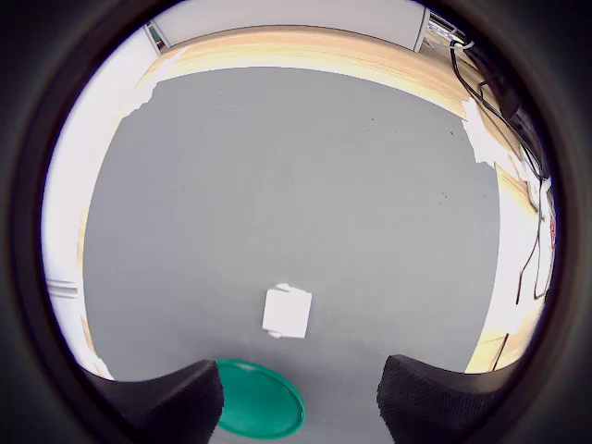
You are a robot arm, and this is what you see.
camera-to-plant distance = plant not visible
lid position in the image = (255, 400)
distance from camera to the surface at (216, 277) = 15.4 cm
